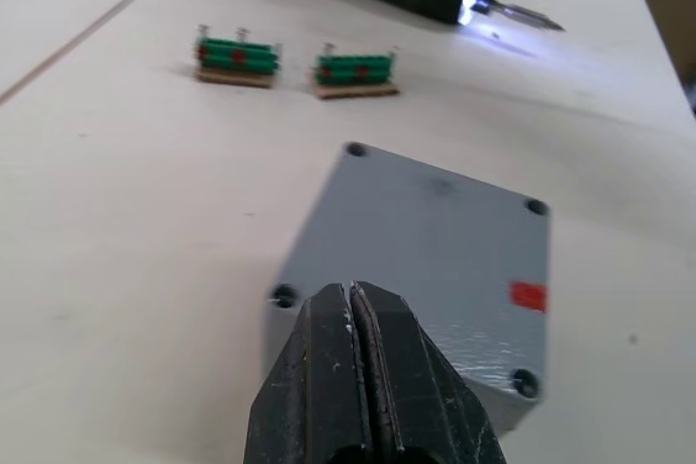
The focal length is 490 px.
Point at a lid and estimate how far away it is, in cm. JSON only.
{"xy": [438, 261], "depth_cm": 13.8}
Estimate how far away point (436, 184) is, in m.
0.158
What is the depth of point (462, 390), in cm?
6.6
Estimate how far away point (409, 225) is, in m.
0.146
